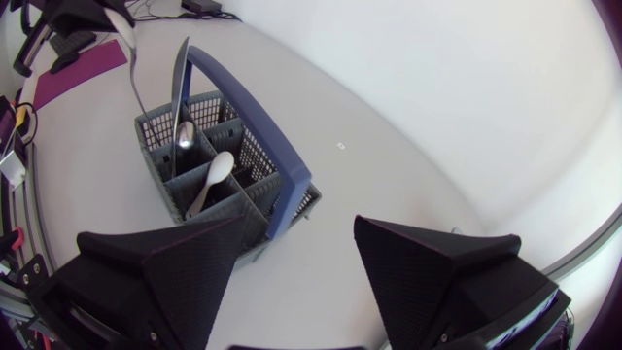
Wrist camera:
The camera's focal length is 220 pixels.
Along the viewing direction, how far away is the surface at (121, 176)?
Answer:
0.279 metres from the camera.
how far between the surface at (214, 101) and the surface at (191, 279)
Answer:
They're about 0.299 metres apart.
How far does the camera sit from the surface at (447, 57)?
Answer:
I'd say 0.477 metres.
